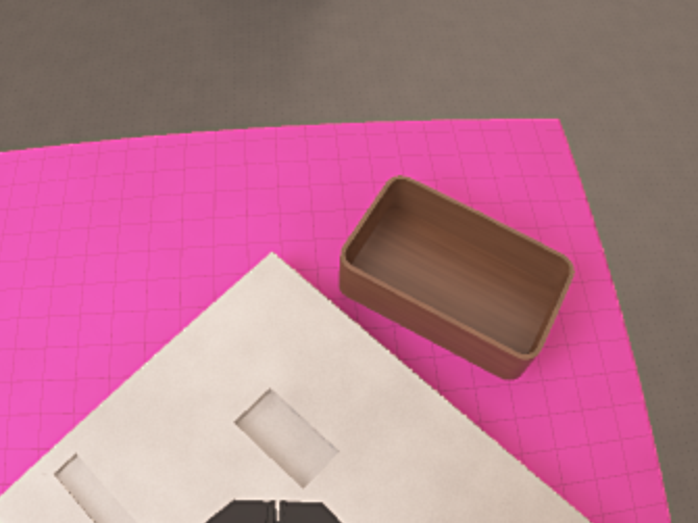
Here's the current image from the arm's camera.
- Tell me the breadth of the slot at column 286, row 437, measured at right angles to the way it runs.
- 0.020 m
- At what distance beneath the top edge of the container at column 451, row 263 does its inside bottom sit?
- 0.023 m
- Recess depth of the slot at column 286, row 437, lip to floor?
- 0.005 m
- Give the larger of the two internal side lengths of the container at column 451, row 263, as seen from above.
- 0.088 m
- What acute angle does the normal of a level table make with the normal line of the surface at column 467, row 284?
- 0 degrees
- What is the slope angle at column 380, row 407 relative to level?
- 0 degrees
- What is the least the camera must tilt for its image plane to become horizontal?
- 30 degrees
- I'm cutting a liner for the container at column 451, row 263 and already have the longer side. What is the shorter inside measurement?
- 0.051 m
